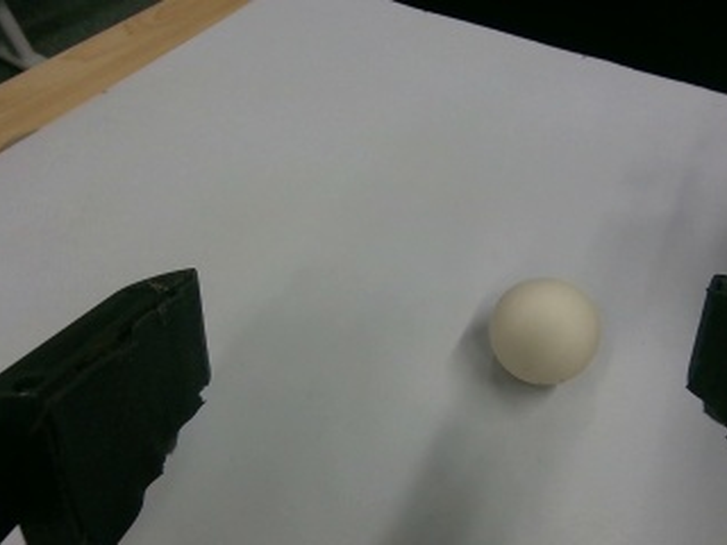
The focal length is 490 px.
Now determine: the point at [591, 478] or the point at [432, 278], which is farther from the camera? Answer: point at [432, 278]
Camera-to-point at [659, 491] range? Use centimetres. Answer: 16.3
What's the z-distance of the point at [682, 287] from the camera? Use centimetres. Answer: 21.4
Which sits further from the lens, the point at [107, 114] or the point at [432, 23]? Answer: point at [432, 23]
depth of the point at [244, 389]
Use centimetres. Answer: 19.3
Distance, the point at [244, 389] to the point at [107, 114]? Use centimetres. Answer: 20.8
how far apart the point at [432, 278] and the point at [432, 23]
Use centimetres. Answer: 23.8
